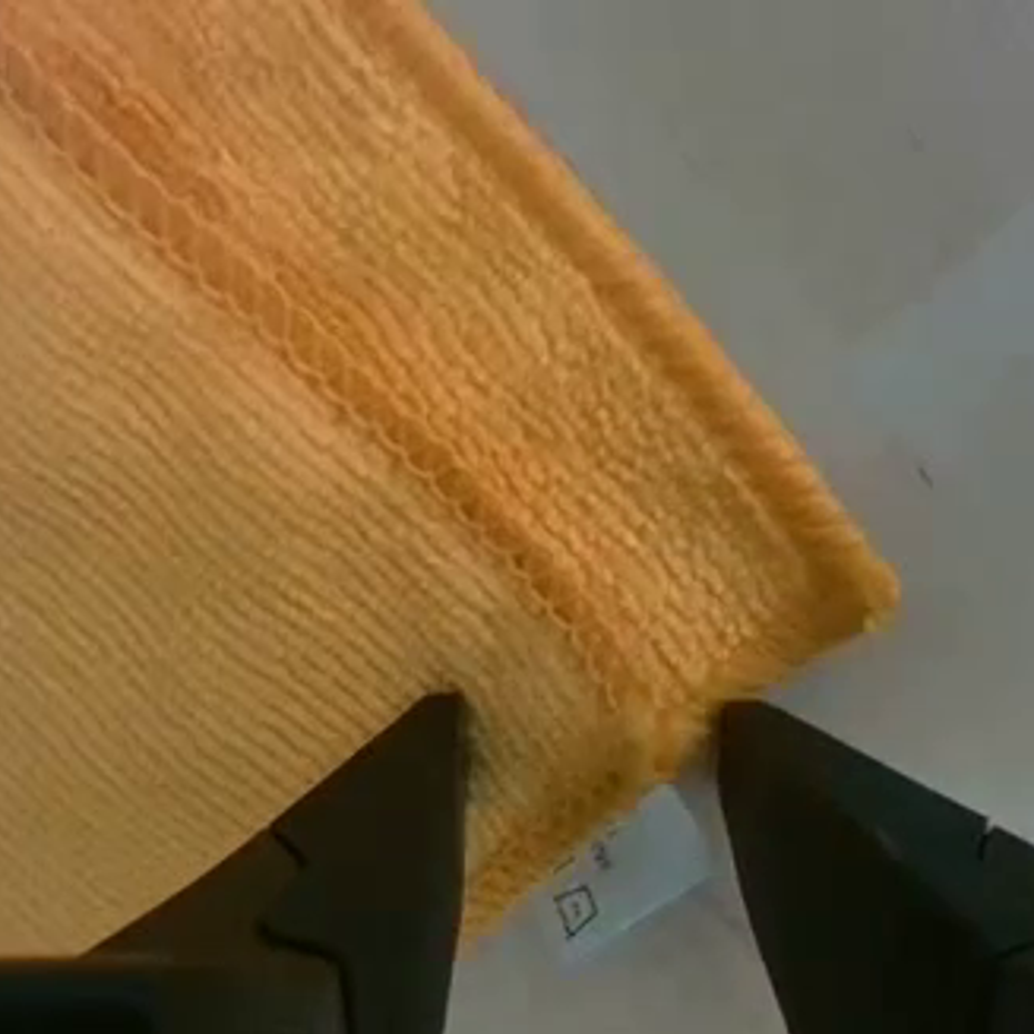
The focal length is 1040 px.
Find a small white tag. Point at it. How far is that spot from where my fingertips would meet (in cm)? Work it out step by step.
Where the fingertips would meet: pixel (623, 741), depth ≈ 10.9 cm
Small white tag: pixel (605, 880), depth ≈ 11.5 cm
Ahead = object depth − fingertip depth = 11.5 − 10.9 = 0.6 cm
Right of the fingertips ≈ -0.1 cm
Down from the fingertips ≈ 1.7 cm
Straight-line distance = √(ahead² + right² + down²) = √(0.6² + (-0.1)² + 1.7²) = 1.8 cm
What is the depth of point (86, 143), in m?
0.098
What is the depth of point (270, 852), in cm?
7.1
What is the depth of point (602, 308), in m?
0.099
